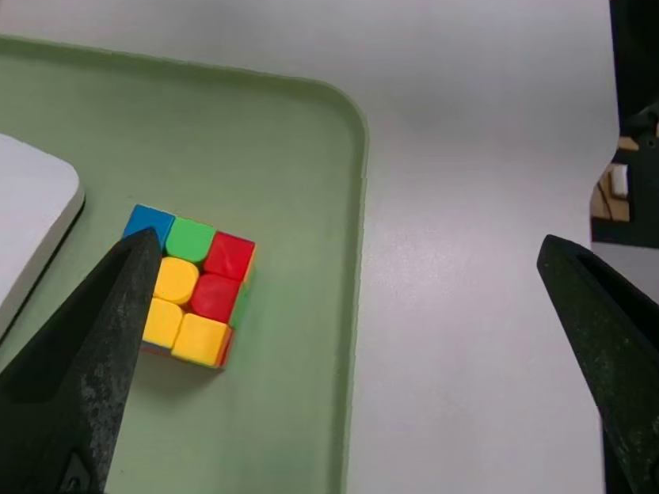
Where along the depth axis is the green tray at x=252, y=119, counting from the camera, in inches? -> About 11.7 in.
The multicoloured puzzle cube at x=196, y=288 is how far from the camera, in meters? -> About 0.209 m.
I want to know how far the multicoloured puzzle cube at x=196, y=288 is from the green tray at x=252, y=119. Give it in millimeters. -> About 127 mm.
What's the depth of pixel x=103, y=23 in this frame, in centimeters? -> About 30.3 cm.
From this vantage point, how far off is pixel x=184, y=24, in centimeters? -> About 31.1 cm.
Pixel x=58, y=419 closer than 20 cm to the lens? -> Yes.
